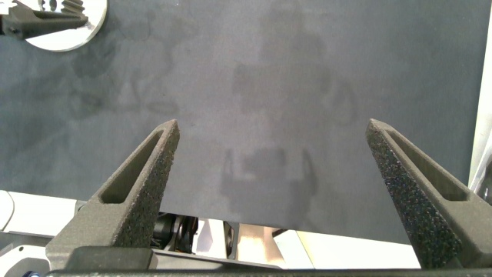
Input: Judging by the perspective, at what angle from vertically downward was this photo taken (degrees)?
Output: Around 4 degrees.
